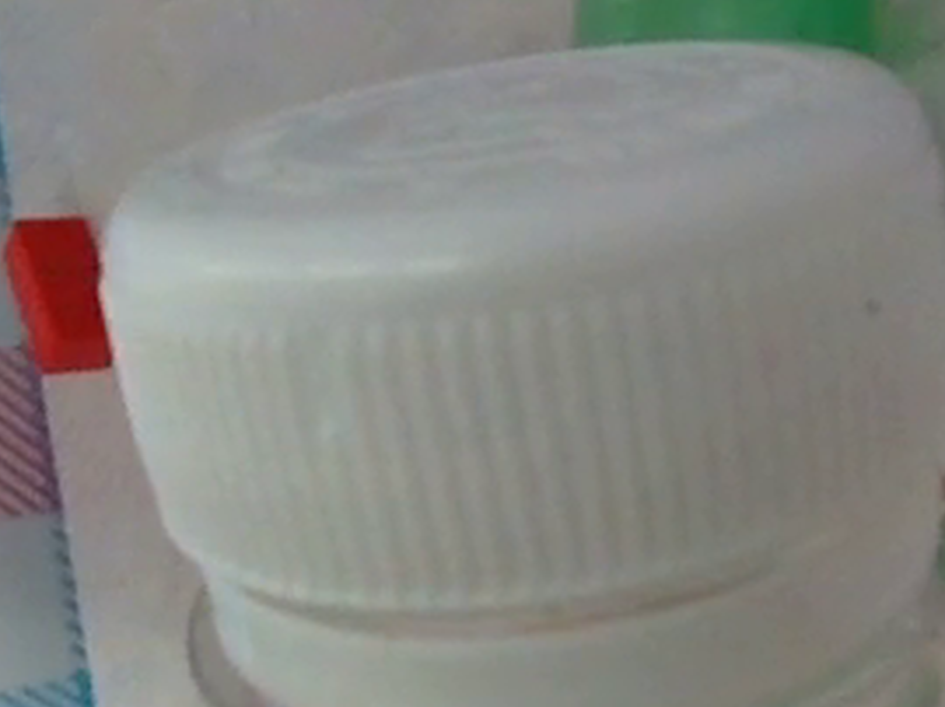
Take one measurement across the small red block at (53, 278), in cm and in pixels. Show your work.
True size ≈ 6.6 cm
Endpoints: (46, 217), (65, 373)
Size in pixels = √((65 - 46)² + (373 - 217)²) = 157 px
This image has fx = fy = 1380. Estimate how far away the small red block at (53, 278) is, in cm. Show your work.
Distance = focal length · true size / size in pixels = 1380 · 6.6 / 157 = 58.0 cm
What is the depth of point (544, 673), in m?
0.063
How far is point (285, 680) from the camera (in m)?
0.067
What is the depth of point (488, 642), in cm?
6.3
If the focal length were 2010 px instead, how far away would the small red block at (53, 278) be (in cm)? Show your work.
Distance = focal length · true size / size in pixels = 2010 · 6.6 / 157 = 84.5 cm
